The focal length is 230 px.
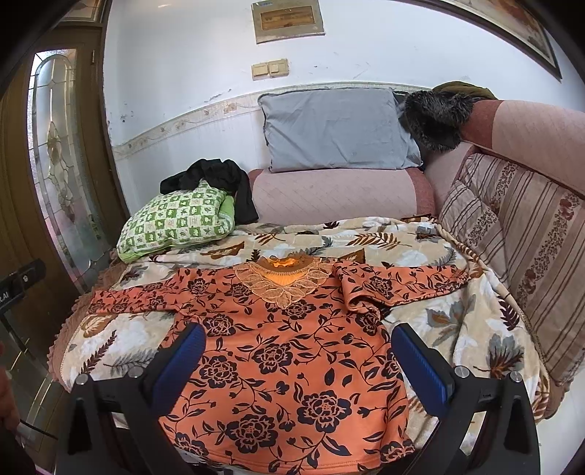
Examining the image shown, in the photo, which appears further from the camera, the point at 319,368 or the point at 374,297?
the point at 374,297

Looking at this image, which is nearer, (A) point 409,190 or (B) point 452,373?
(B) point 452,373

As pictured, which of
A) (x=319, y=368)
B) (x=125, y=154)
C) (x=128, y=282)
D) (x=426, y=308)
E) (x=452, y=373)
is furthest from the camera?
(x=125, y=154)

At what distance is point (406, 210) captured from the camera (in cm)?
75.6

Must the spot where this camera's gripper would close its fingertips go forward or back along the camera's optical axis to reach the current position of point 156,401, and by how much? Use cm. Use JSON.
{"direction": "back", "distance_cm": 7.2}

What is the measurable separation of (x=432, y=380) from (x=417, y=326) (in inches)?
15.46

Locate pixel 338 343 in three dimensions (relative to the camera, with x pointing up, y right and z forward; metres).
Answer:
(-0.156, 0.075, 0.381)

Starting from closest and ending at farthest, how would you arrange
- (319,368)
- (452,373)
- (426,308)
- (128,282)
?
(452,373), (319,368), (426,308), (128,282)

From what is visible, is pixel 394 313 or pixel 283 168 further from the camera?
pixel 283 168

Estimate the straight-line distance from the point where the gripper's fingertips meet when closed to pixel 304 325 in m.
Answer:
0.321

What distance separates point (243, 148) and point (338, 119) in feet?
1.564

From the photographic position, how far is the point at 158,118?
2.972 feet

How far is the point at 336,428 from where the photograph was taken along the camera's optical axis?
0.825 ft

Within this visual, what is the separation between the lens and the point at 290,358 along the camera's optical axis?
36.9 cm

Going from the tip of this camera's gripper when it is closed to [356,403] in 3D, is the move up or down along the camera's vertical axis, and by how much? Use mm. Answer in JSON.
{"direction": "down", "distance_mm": 185}

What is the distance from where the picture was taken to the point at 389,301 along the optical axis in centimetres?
44.9

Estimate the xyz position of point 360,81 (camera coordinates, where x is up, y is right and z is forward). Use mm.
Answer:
(789, 283, 756)

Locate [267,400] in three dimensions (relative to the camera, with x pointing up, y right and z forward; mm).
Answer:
(-226, -48, 301)

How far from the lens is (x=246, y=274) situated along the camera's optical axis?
608 mm

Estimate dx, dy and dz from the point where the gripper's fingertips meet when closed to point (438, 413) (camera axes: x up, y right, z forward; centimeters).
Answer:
(-2.0, 5.0, -7.5)

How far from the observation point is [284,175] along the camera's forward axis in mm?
867

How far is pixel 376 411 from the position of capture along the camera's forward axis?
0.263m

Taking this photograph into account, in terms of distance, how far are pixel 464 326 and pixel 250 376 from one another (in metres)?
0.416

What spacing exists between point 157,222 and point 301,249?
1.753 ft

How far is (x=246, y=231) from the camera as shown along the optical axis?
2.722 ft

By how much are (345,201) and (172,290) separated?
64.4 cm

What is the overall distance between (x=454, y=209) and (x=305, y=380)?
0.714 m
